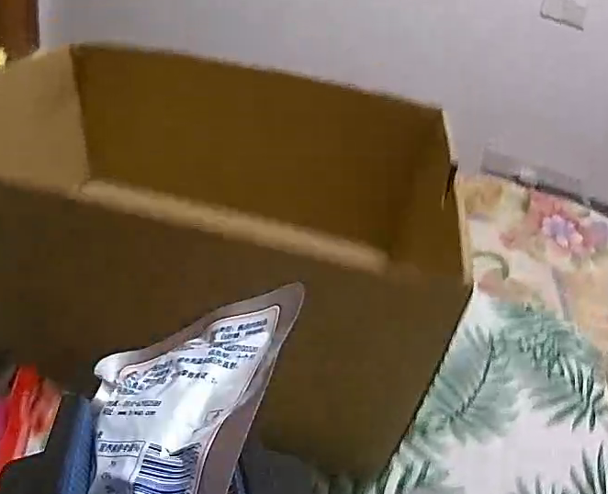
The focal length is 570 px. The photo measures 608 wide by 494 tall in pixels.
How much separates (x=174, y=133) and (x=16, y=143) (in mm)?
128

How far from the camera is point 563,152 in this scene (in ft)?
6.366

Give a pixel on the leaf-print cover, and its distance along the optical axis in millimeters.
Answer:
(533,419), 328 millimeters

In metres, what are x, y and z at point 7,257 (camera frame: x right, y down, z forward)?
(-0.136, 0.004, 0.236)

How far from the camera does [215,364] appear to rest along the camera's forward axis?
0.113 m

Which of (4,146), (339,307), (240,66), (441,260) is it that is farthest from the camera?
(240,66)

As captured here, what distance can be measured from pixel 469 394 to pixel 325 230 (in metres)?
0.181

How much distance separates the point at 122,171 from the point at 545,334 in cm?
37.2

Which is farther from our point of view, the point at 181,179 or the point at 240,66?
the point at 181,179

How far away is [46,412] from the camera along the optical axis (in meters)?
0.230

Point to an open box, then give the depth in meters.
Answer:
(165,244), 0.214 meters

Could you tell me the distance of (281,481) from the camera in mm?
93

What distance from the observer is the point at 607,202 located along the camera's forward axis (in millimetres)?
1989

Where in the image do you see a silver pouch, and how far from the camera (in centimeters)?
[179, 446], 10.0 centimeters

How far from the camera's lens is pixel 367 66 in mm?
1930

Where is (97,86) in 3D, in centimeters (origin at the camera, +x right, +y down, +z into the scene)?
(-16.6, -13.6, 43.5)

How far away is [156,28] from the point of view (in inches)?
77.75

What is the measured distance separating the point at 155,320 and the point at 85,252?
1.68 inches

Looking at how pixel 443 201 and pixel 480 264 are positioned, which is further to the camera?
pixel 480 264

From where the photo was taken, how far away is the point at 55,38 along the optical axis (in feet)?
6.708
